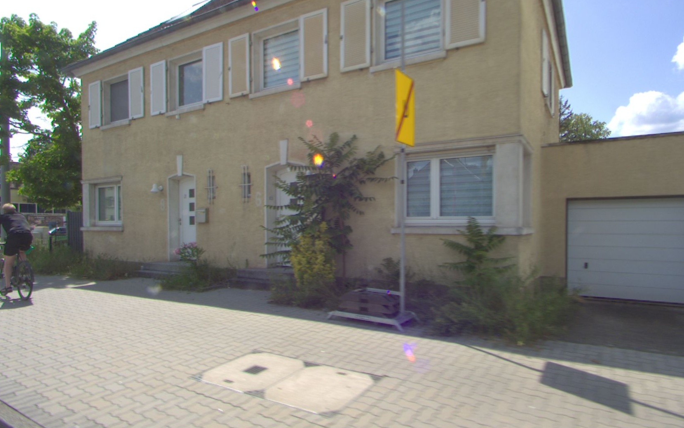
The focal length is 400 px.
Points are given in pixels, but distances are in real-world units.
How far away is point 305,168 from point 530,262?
4.63 meters

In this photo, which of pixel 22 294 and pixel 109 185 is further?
pixel 109 185

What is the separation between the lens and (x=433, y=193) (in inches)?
287

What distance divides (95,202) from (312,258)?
960cm

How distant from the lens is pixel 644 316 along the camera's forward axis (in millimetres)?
6978

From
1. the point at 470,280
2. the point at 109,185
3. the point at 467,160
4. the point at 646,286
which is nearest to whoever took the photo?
the point at 470,280

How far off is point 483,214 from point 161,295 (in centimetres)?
610

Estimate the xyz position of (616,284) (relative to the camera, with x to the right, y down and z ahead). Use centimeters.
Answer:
(585, 143, 834)

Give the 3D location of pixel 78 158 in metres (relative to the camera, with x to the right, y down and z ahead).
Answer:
(-9.88, -2.00, 15.69)

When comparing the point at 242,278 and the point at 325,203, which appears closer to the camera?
the point at 325,203

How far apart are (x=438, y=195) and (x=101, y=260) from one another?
938cm

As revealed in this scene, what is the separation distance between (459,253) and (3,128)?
58.7 feet

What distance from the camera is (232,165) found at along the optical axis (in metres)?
9.71

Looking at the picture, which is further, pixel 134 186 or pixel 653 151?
pixel 134 186

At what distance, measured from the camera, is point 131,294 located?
7970mm

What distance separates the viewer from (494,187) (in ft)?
21.9

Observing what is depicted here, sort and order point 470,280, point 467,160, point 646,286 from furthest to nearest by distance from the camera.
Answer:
point 646,286 > point 467,160 > point 470,280

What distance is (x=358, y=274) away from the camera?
7.84 metres

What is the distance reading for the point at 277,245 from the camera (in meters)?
9.31

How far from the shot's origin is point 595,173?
8355mm

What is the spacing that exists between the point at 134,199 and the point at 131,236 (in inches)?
40.2

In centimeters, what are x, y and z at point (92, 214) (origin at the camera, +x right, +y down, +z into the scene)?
(-788, 3, 1310)

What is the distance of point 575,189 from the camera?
853 cm
